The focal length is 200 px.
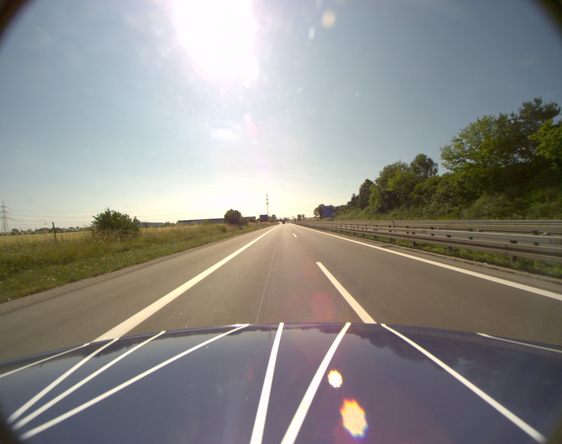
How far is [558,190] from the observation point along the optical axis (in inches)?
727

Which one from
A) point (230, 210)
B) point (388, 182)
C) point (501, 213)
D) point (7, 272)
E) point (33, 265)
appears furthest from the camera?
point (388, 182)

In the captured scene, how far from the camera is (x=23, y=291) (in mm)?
5743

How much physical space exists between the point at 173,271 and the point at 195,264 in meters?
1.08

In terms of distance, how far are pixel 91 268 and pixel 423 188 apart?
44.0 m

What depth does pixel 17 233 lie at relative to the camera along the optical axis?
781cm

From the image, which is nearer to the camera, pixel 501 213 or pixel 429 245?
pixel 429 245

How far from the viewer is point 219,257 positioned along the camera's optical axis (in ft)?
32.1

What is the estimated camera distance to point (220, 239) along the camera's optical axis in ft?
66.4

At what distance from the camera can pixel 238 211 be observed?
139ft

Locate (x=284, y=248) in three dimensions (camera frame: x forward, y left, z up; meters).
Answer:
(11.70, -0.12, -1.45)

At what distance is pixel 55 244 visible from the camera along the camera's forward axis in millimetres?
9106

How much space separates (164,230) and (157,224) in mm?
951

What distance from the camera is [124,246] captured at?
419 inches

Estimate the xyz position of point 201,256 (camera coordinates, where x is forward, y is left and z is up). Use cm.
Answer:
(1003, 410, -166)

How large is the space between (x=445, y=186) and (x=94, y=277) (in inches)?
1638

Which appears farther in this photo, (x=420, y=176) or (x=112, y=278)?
(x=420, y=176)

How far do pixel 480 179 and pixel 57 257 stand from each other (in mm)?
39546

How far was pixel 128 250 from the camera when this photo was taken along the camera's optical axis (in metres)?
10.8

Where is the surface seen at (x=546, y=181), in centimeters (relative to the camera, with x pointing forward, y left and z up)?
(1993, -2668, 428)

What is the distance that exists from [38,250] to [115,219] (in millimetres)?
4602

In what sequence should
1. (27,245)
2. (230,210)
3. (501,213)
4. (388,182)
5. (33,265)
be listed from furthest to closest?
(388,182) > (230,210) > (501,213) > (27,245) > (33,265)

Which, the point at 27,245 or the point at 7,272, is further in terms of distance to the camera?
the point at 27,245
